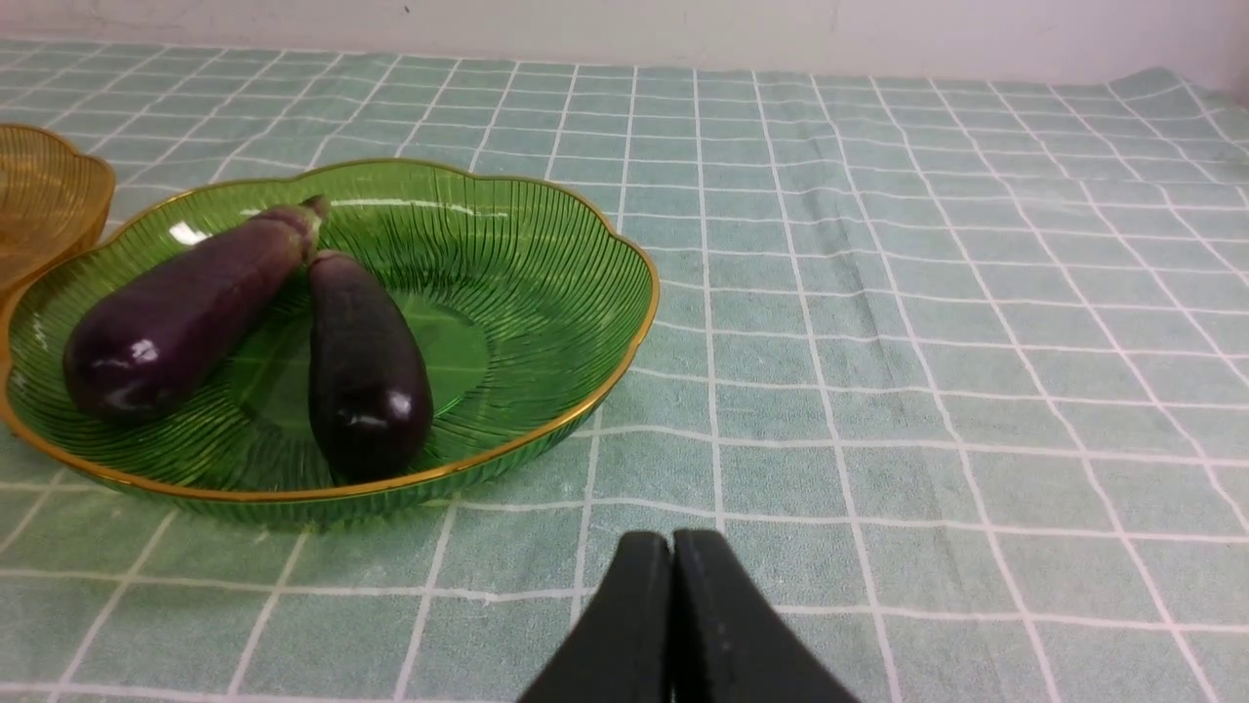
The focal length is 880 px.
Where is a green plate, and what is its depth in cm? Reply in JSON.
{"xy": [513, 276], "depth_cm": 43.6}
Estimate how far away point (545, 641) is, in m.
0.265
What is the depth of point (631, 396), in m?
0.365
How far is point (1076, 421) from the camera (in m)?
0.363
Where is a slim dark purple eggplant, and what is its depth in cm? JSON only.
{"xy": [158, 333], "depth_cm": 32.5}
